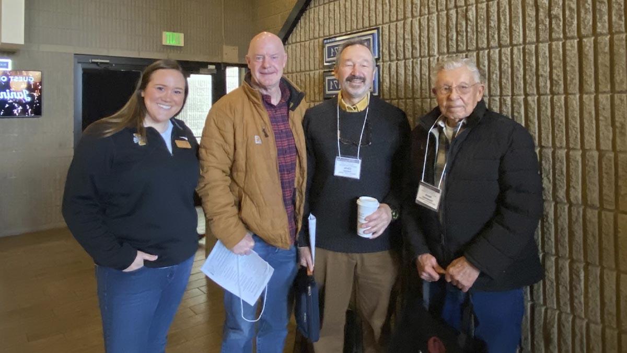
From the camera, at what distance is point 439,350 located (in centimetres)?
157

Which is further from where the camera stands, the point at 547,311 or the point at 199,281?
the point at 199,281

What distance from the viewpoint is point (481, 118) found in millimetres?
1548

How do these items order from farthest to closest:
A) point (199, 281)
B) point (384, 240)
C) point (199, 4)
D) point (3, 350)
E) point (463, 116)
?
1. point (199, 4)
2. point (199, 281)
3. point (3, 350)
4. point (384, 240)
5. point (463, 116)

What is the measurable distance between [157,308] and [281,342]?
596 millimetres

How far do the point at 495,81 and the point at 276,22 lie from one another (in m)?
5.19

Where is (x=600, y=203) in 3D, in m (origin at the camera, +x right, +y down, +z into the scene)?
(0.99, 0.09, 1.43)

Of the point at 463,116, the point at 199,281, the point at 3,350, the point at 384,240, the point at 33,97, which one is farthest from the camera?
the point at 33,97

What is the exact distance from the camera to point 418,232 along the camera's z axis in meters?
1.73

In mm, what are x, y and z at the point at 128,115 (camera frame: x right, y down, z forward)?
(-671, -222, 1515)

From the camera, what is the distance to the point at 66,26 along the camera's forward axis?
5.31 metres

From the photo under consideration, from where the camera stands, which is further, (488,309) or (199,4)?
(199,4)

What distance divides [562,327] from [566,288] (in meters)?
0.15

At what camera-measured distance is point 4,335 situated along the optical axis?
2666 millimetres

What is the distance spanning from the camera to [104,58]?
5629mm

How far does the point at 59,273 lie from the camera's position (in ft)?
12.5

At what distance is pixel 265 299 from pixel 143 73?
3.50 feet

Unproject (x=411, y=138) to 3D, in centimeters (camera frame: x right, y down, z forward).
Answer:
(42, -16, 178)

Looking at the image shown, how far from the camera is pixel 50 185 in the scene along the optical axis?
5316 mm

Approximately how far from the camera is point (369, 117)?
1842 mm

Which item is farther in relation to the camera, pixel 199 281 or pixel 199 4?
pixel 199 4

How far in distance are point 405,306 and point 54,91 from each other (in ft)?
17.4

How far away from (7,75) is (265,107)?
4690 millimetres
